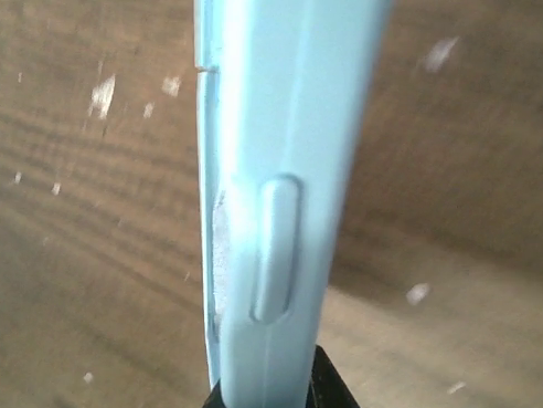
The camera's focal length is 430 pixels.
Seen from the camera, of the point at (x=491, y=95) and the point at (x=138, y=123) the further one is the point at (x=138, y=123).
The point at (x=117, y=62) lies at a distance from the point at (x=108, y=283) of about 11.1 centimetres.
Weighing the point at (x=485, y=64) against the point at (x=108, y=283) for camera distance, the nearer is the point at (x=485, y=64).
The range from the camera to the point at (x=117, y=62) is 21.7 centimetres.
